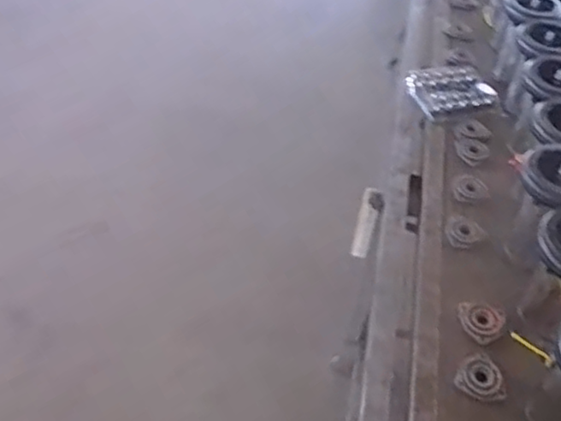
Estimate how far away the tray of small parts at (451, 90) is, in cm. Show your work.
Edges: (408, 97), (491, 85)
Physical span: about 17.8 cm
Span in pixels = sqrt((491 - 408)^2 + (97 - 85)^2) = 84 px
Focal length: about 630 px
Distance = focal length * physical span / span in pixels = 630 * 17.8 / 84 = 133.5 cm
